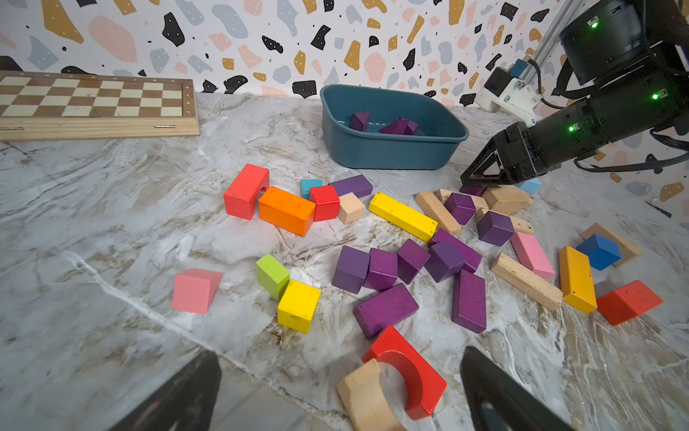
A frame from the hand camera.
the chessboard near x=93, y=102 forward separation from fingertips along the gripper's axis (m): 0.277
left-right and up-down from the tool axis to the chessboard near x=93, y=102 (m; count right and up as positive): (-0.314, 0.078)
